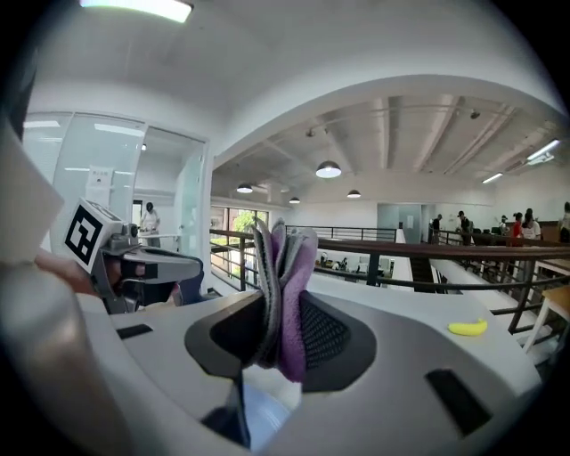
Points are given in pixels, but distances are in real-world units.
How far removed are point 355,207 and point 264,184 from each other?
4.412 meters

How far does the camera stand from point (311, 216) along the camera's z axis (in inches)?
294.85

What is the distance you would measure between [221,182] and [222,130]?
323.8 cm

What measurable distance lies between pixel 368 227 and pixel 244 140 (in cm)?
616.5

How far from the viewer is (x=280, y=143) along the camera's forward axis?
3.839 m

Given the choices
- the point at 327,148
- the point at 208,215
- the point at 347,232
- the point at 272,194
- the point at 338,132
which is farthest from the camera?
the point at 347,232

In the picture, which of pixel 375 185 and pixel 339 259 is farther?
pixel 339 259

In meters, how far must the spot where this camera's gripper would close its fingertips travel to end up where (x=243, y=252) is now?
1.583

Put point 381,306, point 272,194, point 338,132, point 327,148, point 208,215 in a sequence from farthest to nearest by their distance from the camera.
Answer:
point 272,194
point 327,148
point 338,132
point 208,215
point 381,306

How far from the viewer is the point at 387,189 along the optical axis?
5.097m

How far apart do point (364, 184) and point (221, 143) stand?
6092mm

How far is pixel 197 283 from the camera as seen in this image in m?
1.000

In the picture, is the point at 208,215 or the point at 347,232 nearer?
the point at 208,215

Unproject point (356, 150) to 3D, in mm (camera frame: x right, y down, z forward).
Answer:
(2520, -2704, 4152)

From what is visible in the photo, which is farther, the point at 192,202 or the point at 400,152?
the point at 400,152

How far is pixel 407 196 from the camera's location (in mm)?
4608

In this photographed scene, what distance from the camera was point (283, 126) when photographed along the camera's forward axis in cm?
131.5

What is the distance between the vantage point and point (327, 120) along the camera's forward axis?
2.848 meters

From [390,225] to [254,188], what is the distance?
630.7 cm

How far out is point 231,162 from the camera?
15.497ft

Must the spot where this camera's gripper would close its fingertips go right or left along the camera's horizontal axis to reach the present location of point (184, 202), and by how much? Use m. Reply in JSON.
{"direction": "left", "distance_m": 1.609}

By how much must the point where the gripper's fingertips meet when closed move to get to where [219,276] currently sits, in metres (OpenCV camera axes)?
(-1.149, 0.834, 2.004)

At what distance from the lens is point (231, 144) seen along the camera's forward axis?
1.691 m

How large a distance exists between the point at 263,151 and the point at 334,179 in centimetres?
392.1

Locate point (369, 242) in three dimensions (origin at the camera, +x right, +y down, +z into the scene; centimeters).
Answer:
(52.1, 10.9, 76.8)

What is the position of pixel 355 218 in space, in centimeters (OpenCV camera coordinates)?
(335.2, -32.3, 609.2)

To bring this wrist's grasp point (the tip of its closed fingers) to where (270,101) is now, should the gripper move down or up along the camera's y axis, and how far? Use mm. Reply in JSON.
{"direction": "up", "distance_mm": 1521}
